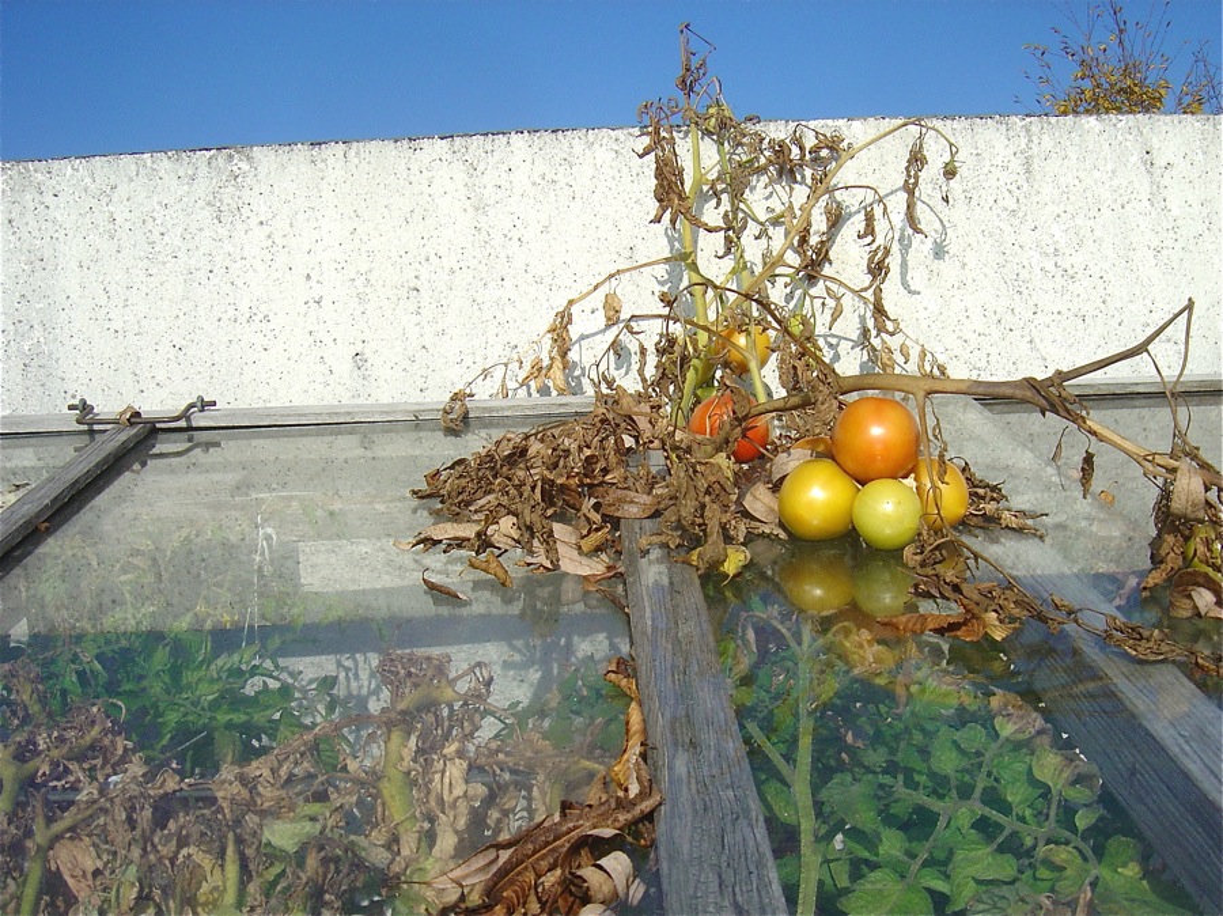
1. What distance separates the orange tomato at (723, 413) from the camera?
113.7 cm
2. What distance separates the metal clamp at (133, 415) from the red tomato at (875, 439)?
73.8 cm
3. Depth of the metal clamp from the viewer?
140.9 cm
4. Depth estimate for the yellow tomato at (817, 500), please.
106.5 cm
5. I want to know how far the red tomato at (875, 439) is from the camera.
103.8 cm
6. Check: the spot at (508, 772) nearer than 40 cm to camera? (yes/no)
no
